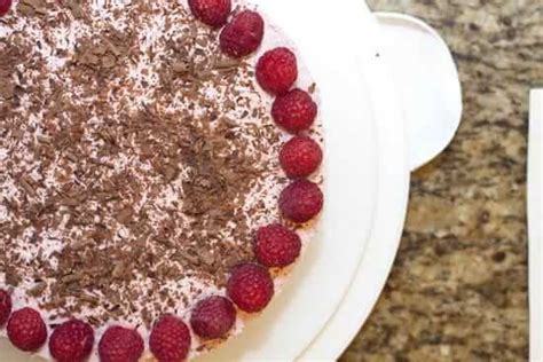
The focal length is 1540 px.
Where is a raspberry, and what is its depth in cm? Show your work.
Location: (250, 286)
Edge pixels: (243, 264), (258, 311)
Size in the image = √((258 - 243)² + (311 - 264)²) = 49 px
True size ≈ 2.1 cm
Distance = focal length · true size / size in the image = 1540 · 2.1 / 49 = 66.0 cm
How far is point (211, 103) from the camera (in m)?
0.67
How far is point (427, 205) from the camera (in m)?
0.74
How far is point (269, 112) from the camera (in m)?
0.67
